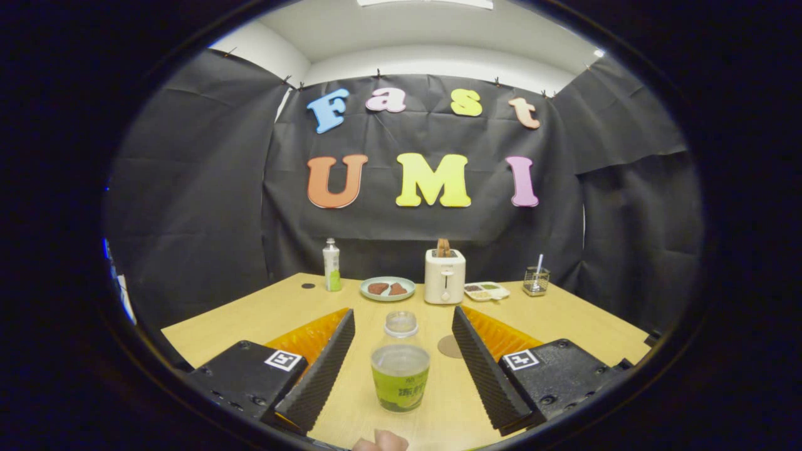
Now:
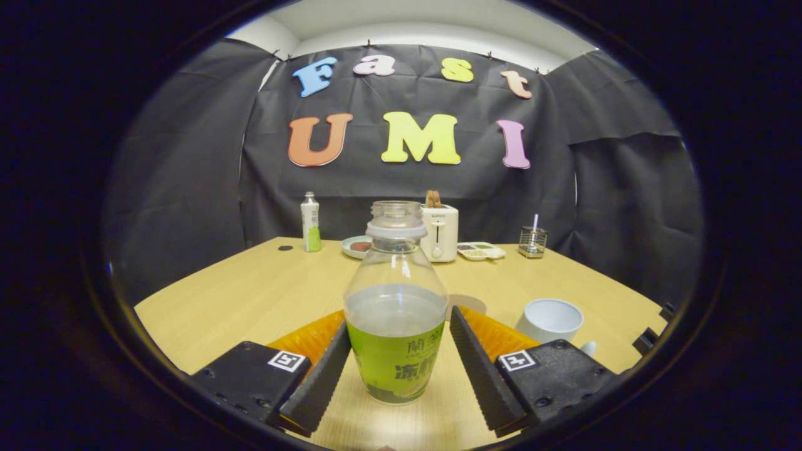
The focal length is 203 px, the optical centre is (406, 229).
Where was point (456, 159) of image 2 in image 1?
[466, 201]
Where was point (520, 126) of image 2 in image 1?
[528, 162]
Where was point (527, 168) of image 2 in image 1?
[536, 205]
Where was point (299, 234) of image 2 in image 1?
[321, 274]
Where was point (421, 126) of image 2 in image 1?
[433, 168]
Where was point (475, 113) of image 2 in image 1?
[484, 150]
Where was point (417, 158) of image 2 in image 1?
[430, 201]
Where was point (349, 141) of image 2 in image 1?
[365, 184]
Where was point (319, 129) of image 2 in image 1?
[336, 171]
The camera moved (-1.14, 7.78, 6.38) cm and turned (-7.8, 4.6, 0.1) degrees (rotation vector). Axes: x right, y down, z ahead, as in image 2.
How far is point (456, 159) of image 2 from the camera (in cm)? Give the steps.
Match in image 1: (466, 201)
Lens distortion: too large to triangulate
Depth by eye ~ 76.9 cm
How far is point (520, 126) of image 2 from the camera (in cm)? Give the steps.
Match in image 1: (528, 162)
Lens distortion: too large to triangulate
Depth by eye ~ 75.2 cm
